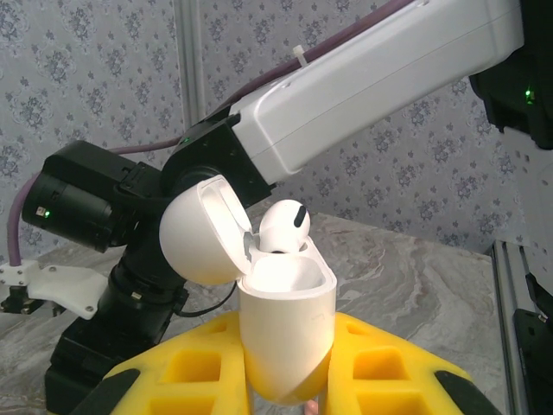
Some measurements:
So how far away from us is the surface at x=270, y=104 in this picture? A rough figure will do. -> 21 cm
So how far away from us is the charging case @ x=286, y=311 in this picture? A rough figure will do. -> 6 cm
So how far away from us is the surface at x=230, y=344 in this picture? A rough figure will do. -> 7 cm
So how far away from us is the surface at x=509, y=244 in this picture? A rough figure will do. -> 66 cm
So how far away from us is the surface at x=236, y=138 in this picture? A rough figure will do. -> 21 cm
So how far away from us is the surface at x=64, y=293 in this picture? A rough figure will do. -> 27 cm
